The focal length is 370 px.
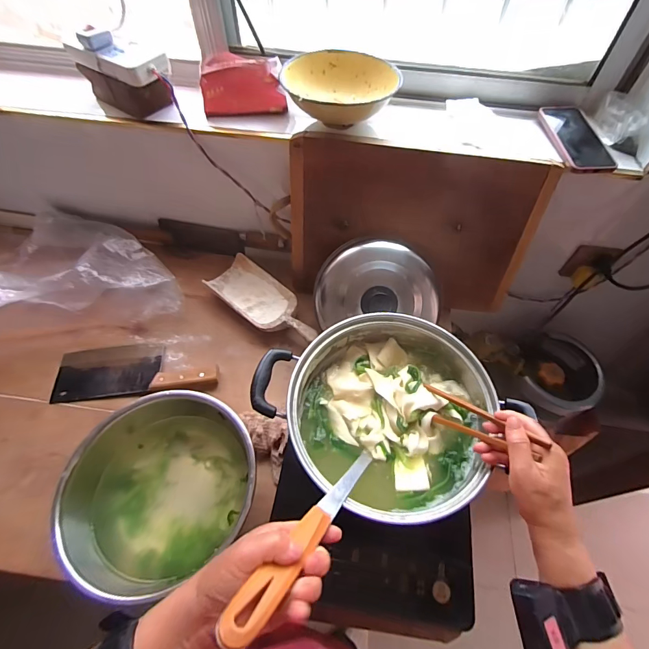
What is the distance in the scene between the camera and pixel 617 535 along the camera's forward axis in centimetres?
138.0

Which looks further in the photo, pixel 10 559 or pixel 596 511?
pixel 596 511

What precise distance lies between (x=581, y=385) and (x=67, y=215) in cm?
123.1

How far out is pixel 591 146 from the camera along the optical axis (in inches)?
23.34

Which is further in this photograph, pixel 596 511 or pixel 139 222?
pixel 596 511

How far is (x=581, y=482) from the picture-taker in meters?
0.994

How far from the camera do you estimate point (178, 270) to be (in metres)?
0.833

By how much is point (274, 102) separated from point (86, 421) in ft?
2.126

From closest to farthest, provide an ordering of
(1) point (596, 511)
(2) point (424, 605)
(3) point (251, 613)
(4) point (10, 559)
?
(3) point (251, 613), (2) point (424, 605), (4) point (10, 559), (1) point (596, 511)

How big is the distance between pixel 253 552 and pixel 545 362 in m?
0.783

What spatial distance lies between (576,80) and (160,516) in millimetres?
998

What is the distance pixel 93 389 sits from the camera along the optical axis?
0.696 meters

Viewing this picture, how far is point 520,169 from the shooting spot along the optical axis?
1.871 ft

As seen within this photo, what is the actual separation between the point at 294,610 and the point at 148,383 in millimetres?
518

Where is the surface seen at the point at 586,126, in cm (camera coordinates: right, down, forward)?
(45.7, -34.5, 61.4)

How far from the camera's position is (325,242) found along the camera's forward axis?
0.701 meters

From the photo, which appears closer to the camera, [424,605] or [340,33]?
[424,605]

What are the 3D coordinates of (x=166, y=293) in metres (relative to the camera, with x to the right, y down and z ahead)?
(-0.322, -0.065, 0.775)

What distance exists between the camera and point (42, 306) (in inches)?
29.06

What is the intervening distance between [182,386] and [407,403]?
0.400 m

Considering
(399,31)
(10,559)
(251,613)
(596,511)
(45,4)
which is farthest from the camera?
(596,511)

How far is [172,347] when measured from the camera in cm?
73.7

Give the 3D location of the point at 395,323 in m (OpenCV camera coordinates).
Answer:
(0.101, -0.003, 0.518)
